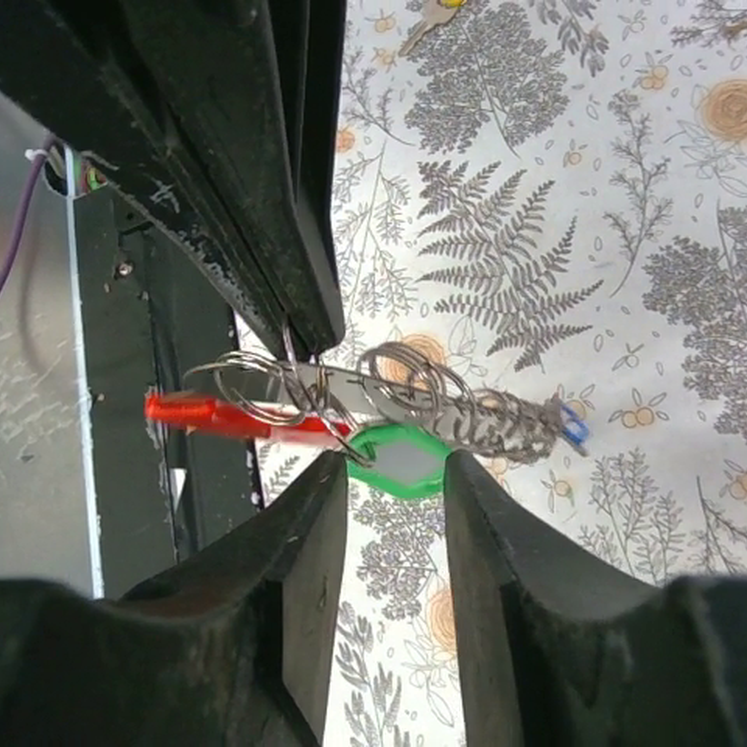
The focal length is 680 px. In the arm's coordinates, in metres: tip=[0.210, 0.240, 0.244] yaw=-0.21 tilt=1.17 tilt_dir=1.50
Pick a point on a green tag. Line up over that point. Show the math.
Green tag: at (408, 455)
Spot straight below the gripper: (422, 475)
Gap right in the picture ≈ -0.003 m
Gap up in the picture ≈ 0.005 m
Picture right, in the arm's axes = (cos(yaw), sin(yaw)) = (cos(-0.21), sin(-0.21)) = (0.978, -0.208)
Picture up, in the arm's axes = (-sin(yaw), cos(yaw)) = (0.208, 0.978)
Move = gap right × picture right + gap up × picture up = -0.003 × (0.978, -0.208) + 0.005 × (0.208, 0.978) = (-0.002, 0.006) m
New position = tip + move = (0.210, 0.240) + (-0.002, 0.006) = (0.208, 0.246) m
Length of the move = √((-0.002)² + 0.006²) = 0.006 m
Lined up before moving (within 0.02 m)? 0.006 < 0.02, so yes
